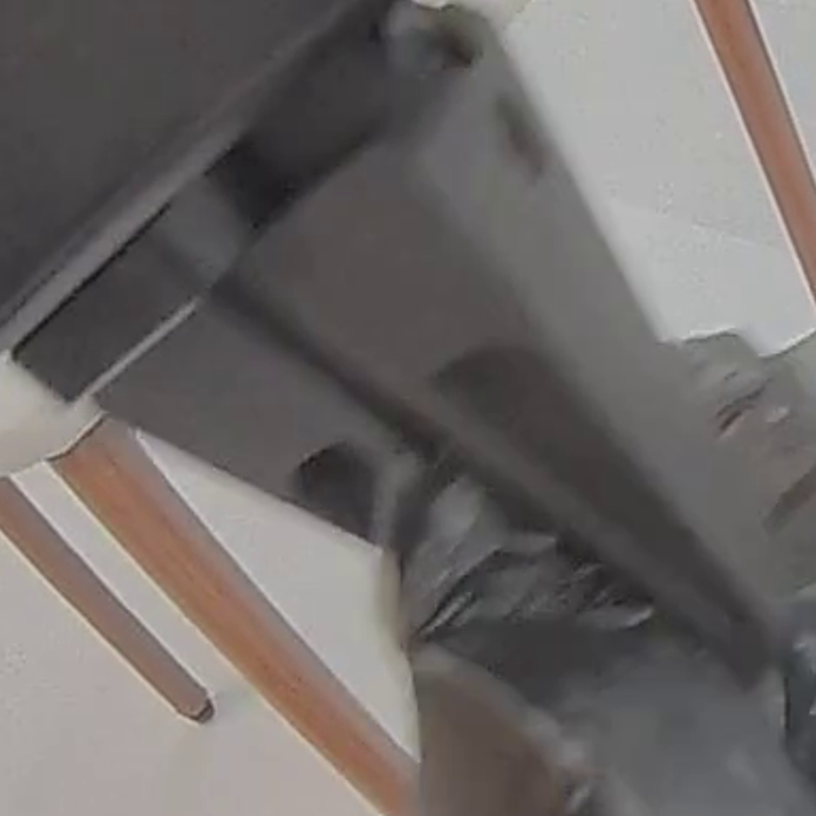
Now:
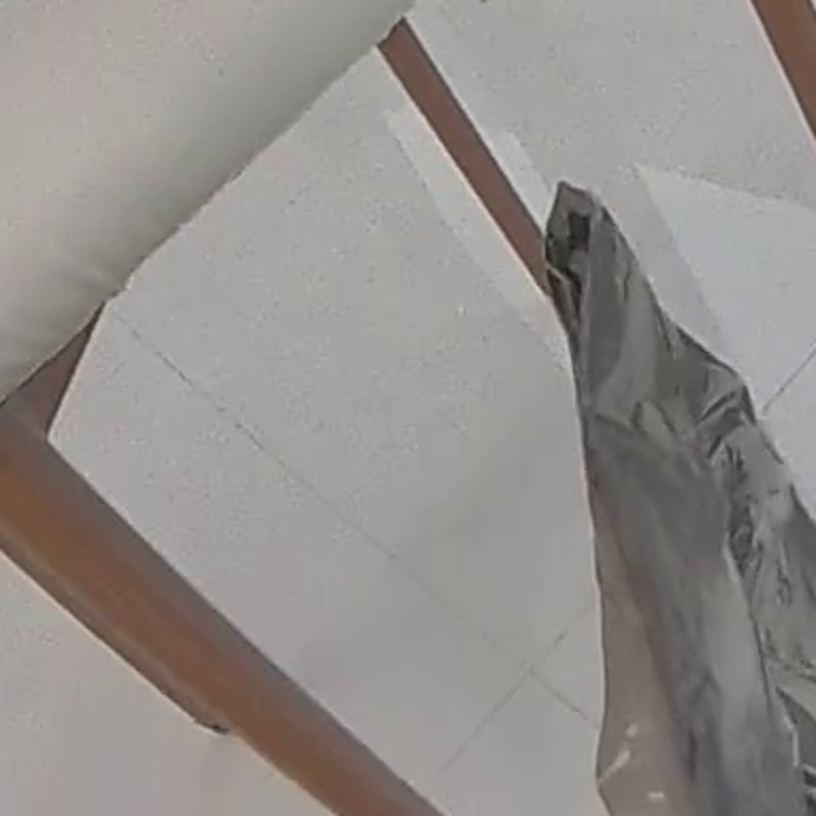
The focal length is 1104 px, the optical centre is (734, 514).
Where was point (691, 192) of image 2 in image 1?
[653, 227]
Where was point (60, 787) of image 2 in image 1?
[38, 774]
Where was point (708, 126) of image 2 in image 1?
[674, 171]
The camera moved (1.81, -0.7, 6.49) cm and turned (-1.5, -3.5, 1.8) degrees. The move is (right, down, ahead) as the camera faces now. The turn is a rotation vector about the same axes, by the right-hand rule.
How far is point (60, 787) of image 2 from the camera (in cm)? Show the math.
Match in image 1: (38, 774)
Lens distortion: too large to triangulate
Depth ≈ 78.6 cm
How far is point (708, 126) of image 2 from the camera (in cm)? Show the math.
Match in image 1: (674, 171)
Lens distortion: too large to triangulate
Depth ≈ 100.9 cm
